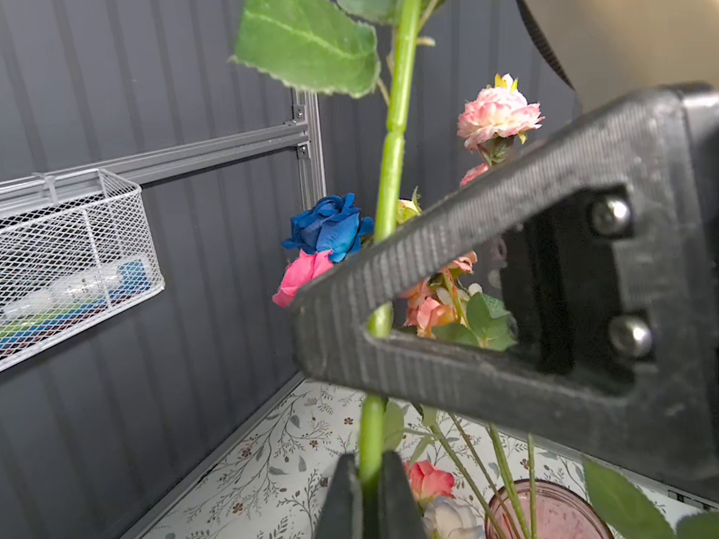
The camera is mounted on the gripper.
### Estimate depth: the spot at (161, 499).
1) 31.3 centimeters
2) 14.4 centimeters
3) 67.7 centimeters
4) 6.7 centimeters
3

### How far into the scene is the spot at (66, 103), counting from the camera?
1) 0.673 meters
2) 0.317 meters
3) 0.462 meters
3

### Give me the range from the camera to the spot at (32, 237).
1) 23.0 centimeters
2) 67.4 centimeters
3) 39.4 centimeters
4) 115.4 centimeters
3

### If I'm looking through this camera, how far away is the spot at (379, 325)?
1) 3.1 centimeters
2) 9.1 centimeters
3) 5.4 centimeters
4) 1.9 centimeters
2

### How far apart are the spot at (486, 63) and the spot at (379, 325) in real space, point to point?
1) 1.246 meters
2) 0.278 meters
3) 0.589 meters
3

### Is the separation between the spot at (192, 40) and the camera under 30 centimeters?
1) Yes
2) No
2

